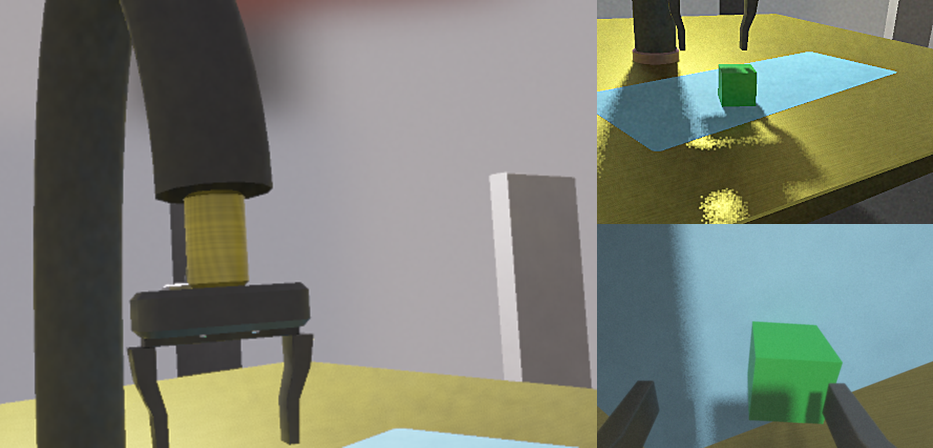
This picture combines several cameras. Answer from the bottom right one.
lateral correction for the block: Right.
fingertips to the block along approach axis: 2.3 centimetres.
